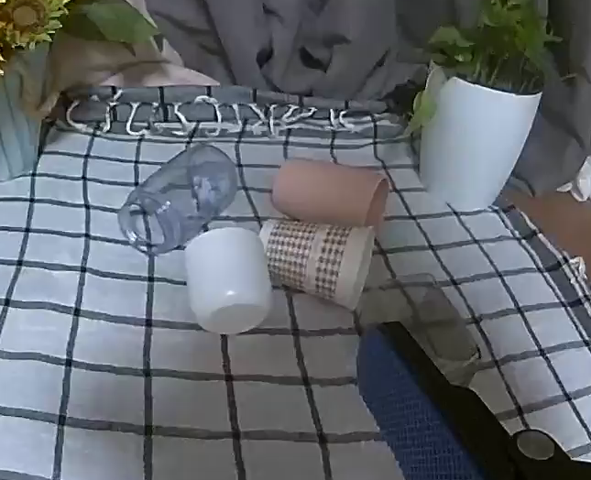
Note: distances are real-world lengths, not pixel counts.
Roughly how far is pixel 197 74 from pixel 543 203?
0.500m

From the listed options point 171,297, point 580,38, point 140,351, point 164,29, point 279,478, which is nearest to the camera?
point 279,478

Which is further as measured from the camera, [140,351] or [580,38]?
[580,38]

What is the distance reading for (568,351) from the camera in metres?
0.482

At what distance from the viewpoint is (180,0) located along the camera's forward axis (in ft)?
2.190

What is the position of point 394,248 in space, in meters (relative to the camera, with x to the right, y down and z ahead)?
(0.102, 0.010, 0.572)

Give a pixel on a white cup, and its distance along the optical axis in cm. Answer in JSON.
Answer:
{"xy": [227, 280], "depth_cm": 42.0}

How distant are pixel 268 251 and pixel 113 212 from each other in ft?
0.584

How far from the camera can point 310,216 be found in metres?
0.550

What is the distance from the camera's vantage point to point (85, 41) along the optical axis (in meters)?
0.620

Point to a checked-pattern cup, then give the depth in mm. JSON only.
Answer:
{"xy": [317, 260], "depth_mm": 464}

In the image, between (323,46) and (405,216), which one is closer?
(405,216)

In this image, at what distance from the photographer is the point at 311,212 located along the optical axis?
1.800ft

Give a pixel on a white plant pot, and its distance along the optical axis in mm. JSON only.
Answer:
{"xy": [470, 136], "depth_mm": 594}

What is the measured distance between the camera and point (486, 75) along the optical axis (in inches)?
22.66

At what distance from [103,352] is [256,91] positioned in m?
0.434

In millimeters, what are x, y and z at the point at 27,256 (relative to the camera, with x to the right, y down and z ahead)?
(-241, 19, 469)

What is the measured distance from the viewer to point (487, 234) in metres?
0.616

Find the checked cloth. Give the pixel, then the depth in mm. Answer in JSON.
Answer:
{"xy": [95, 462], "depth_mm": 333}

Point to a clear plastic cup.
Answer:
(177, 198)

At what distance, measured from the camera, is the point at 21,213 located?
51.7 cm

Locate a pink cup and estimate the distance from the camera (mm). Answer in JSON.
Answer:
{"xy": [328, 191], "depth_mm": 538}

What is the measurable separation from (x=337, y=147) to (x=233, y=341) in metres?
0.355
